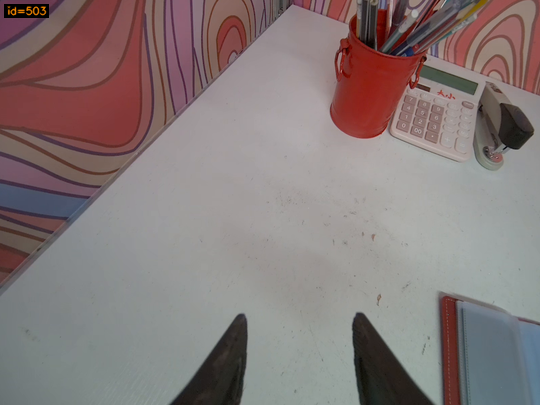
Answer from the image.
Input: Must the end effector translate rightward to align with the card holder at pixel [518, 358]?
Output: yes
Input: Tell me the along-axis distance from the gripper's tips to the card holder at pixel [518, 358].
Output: 0.065 metres
